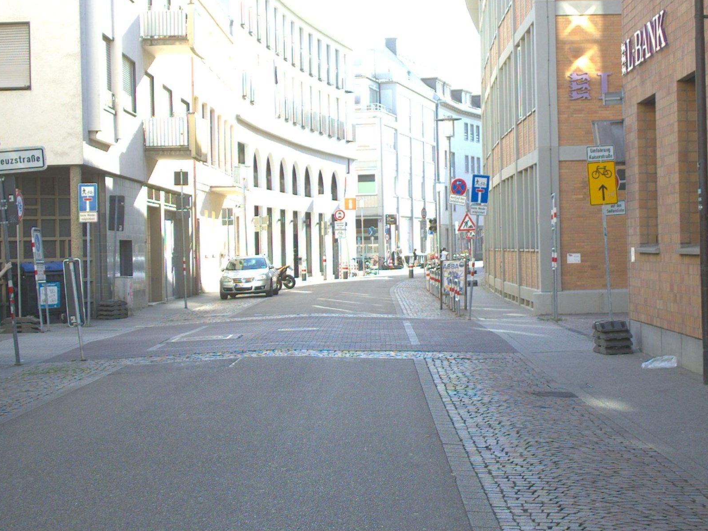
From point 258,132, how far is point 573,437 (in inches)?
2429

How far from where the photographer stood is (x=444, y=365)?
20.4 metres

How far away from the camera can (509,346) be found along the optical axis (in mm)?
23946

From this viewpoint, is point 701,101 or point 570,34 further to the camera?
point 570,34

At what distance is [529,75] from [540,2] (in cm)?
295

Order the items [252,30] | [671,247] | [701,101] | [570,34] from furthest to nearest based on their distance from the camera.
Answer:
[252,30] > [570,34] > [671,247] > [701,101]

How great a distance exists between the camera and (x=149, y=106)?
42063 mm

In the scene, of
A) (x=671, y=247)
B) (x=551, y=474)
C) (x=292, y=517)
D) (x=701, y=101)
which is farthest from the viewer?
(x=671, y=247)

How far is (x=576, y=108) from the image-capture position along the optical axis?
34.1 meters

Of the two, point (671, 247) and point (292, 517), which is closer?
point (292, 517)

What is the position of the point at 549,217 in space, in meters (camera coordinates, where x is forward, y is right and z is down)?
(36.59, 4.67, -1.15)

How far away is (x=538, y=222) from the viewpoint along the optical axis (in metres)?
38.7

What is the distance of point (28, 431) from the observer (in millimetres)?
13525

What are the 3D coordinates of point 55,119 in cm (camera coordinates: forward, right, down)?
(3436, -673, -328)

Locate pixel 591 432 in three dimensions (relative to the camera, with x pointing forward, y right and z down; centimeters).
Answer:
(1322, 206, 144)

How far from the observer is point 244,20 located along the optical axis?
70603 mm

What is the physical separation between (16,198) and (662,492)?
1104 inches

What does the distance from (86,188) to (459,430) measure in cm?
2265

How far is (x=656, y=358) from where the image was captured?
20986 mm

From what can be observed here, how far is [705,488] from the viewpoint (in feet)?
33.3

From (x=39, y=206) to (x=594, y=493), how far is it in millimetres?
24098

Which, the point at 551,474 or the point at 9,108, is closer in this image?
the point at 551,474

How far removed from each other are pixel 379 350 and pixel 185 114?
27716 mm
